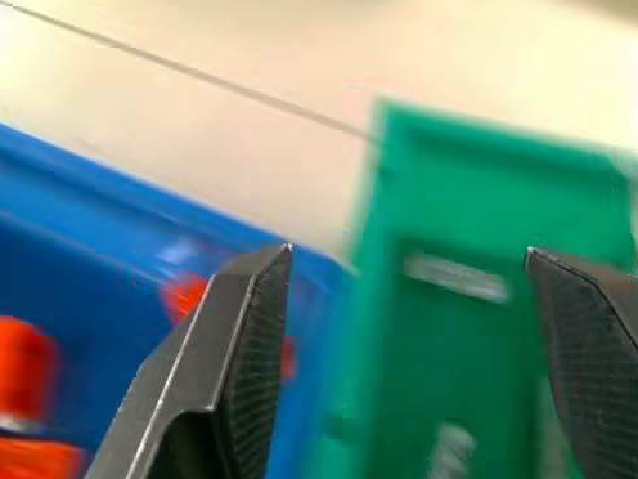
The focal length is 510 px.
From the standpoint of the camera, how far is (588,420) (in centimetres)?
7.4

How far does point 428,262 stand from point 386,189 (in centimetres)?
4.1

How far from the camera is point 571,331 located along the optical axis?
0.265 ft

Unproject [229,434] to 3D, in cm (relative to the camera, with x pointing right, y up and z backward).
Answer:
(-1.1, -2.4, -6.2)

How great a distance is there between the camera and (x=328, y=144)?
0.863 feet

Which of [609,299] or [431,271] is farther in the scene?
[431,271]

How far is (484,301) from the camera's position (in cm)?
21.1

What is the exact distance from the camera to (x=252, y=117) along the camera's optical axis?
26.9 cm

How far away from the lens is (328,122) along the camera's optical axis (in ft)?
0.889

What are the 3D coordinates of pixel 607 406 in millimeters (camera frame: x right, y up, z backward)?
(40, -23, -69)

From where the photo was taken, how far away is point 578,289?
0.079 metres

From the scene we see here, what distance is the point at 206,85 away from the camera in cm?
27.8

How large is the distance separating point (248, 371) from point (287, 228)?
6.55 inches

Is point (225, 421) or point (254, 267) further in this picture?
point (254, 267)

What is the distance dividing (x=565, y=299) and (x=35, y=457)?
0.596ft

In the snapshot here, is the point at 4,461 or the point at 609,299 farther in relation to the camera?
the point at 4,461

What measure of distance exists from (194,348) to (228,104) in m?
0.226

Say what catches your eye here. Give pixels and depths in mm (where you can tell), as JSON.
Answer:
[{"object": "green bin", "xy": [497, 182]}, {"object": "blurred pale cylinder", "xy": [457, 277], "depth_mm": 213}]
